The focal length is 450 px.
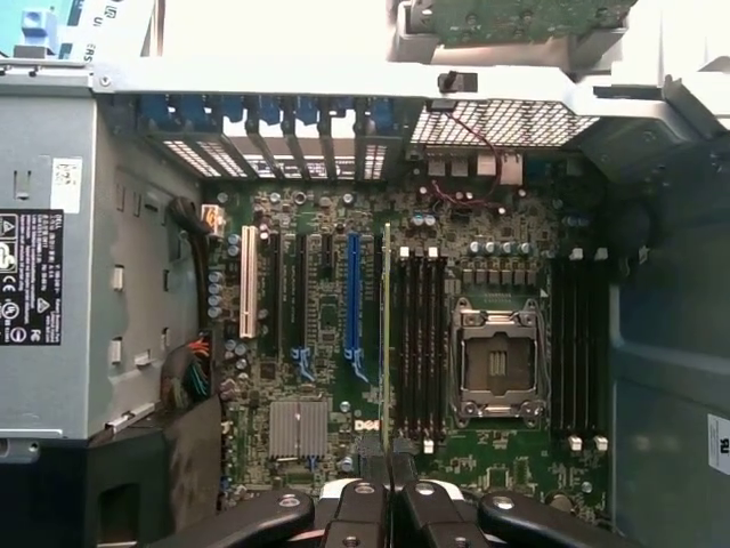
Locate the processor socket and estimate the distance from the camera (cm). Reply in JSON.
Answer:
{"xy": [496, 365], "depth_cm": 35.8}

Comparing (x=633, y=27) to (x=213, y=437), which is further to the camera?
(x=633, y=27)

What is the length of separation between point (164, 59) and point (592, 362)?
35.9cm

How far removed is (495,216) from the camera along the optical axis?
0.364m

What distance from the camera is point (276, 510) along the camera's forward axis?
82 mm

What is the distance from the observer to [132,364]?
253 millimetres

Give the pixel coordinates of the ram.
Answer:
(387,343)

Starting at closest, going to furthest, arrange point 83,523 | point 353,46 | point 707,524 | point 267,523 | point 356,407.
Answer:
1. point 267,523
2. point 83,523
3. point 707,524
4. point 356,407
5. point 353,46

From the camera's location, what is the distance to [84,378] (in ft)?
0.689

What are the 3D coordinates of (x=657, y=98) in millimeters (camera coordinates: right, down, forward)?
(155, -95, 234)

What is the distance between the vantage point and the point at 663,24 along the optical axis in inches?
15.44

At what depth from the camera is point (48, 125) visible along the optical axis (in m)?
0.212

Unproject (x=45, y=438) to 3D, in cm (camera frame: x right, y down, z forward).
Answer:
(-14.9, 7.5, 20.7)

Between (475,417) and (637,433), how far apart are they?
116mm

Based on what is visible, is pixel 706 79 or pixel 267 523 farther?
pixel 706 79

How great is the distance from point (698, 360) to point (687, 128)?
0.448ft

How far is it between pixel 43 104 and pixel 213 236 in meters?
0.147

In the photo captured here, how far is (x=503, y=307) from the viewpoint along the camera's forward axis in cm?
36.1

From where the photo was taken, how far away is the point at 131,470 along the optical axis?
223 mm
